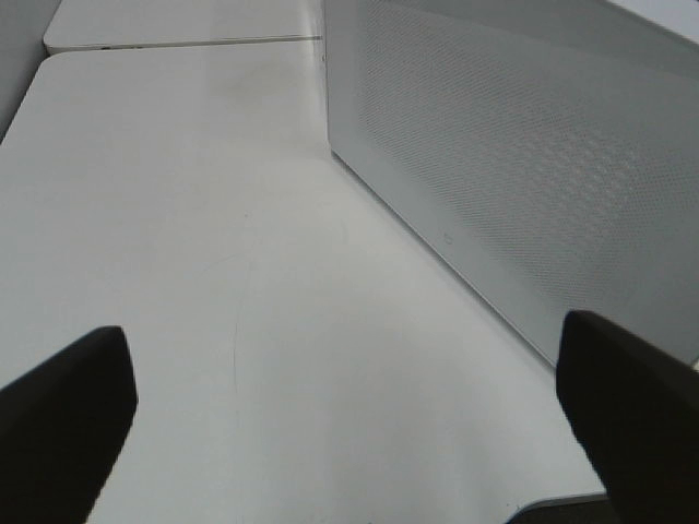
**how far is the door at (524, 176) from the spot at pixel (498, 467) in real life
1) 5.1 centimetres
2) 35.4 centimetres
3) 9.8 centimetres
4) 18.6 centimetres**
4)

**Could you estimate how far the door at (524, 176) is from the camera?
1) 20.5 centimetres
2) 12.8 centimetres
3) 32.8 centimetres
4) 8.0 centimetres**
3)

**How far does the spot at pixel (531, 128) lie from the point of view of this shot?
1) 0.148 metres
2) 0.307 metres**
2)

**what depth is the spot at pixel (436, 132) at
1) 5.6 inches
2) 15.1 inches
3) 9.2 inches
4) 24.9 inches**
2)

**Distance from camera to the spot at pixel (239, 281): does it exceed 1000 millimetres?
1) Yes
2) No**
2)

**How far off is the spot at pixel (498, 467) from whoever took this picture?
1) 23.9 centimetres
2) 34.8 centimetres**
2)

